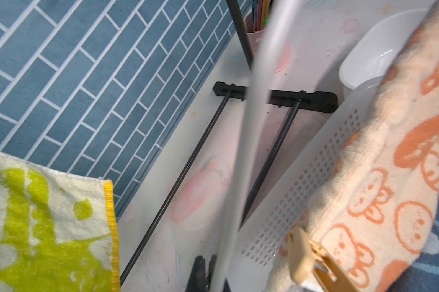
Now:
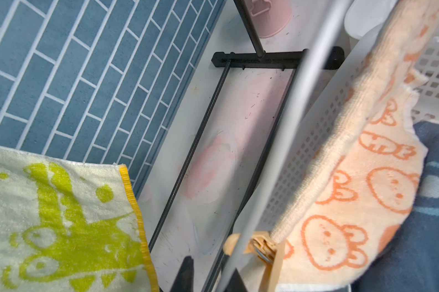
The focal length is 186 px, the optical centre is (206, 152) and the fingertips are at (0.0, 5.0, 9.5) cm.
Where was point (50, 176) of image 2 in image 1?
[27, 183]
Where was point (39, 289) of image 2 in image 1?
out of view
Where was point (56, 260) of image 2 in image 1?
[10, 287]
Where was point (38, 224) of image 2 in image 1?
[0, 239]
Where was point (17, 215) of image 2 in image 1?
out of view
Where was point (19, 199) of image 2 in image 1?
out of view
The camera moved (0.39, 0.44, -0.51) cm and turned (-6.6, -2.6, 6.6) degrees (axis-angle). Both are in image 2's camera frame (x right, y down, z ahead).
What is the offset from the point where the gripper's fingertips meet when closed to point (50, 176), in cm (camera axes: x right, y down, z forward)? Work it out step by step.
Same point in image 1: (27, 183)
Lens distortion: small
With the camera's turn undone = (27, 183) rotated by (6.6, 2.6, -6.6) degrees = (49, 179)
Shift in y = 179 - 176 = 3 px, too small to triangulate
Estimated depth ≈ 24.0 cm
Right of the camera ≈ -20.1 cm
Down from the camera ≈ 2.8 cm
Offset = (right, down, depth) - fingertips = (-20.1, 2.8, 24.0) - (0.0, 5.0, 9.5) = (-20.1, -2.2, 14.5) cm
Between the fingers? no
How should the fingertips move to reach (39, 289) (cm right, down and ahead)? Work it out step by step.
Same point in image 1: out of view, so can't triangulate
Estimated depth ≈ 17.1 cm
Right of the camera ≈ -15.4 cm
Down from the camera ≈ 11.8 cm
Offset = (right, down, depth) - fingertips = (-15.4, 11.8, 17.1) - (0.0, 5.0, 9.5) = (-15.4, 6.8, 7.6) cm
Between the fingers? no
